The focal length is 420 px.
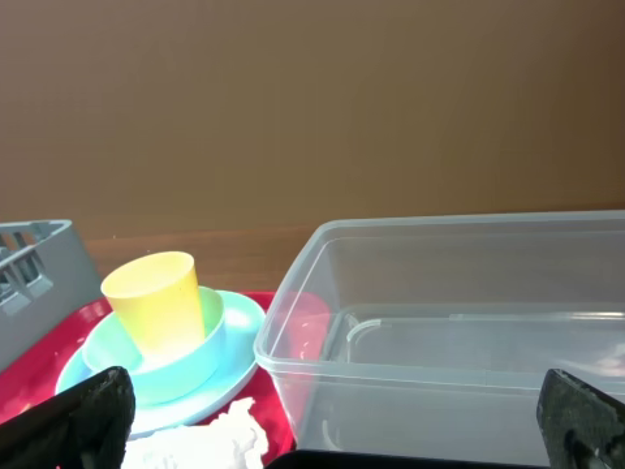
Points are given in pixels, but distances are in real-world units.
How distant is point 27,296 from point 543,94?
627 mm

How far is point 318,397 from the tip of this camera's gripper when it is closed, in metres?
0.166

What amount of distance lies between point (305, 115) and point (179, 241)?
0.276 metres

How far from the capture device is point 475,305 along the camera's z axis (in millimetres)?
376

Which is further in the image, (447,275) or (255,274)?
(255,274)

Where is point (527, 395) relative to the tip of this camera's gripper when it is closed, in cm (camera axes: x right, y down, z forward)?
(10.0, 4.4, 10.4)

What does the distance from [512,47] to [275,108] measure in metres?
0.306

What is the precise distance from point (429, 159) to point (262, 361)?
1.364 ft

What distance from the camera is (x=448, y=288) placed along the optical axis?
0.376 meters

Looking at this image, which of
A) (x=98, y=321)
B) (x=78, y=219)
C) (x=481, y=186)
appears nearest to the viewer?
(x=98, y=321)

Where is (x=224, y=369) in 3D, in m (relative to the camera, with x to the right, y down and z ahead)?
(-0.073, 0.114, 0.361)

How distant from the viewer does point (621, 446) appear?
66 millimetres

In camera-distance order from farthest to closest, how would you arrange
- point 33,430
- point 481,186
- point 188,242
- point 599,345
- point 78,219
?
point 78,219
point 188,242
point 481,186
point 599,345
point 33,430

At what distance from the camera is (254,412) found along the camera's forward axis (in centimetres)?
33.1

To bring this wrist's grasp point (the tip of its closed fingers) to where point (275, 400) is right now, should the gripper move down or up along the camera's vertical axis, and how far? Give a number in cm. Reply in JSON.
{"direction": "down", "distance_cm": 9.7}

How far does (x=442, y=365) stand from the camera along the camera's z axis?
0.337 m

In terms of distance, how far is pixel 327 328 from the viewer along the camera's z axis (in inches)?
14.61

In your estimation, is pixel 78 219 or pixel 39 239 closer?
pixel 39 239

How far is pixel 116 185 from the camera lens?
2.243ft

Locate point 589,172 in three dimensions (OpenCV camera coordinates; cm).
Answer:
(36.5, -8.2, 53.3)

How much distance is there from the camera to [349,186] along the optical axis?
607mm

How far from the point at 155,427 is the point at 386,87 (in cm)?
44.8

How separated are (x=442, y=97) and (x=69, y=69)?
20.29 inches

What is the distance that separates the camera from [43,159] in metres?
0.688

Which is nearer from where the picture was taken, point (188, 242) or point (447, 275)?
point (447, 275)

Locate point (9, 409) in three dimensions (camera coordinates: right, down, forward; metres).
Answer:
(-0.266, 0.154, 0.385)

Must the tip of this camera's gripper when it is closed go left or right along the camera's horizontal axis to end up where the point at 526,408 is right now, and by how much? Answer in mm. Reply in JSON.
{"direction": "right", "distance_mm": 103}
